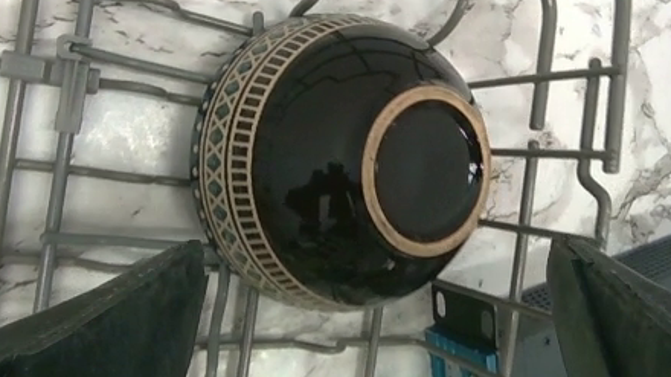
From the camera's view, is my hand to the left of the dish rack at <78, 64>? Answer: nope
From the gripper, is the glossy dark bowl at <342, 145> toward the right or left edge of the image? Answer: left
gripper goes 2.9 cm forward, fingertips past the dish rack at <78, 64>? Answer: nope
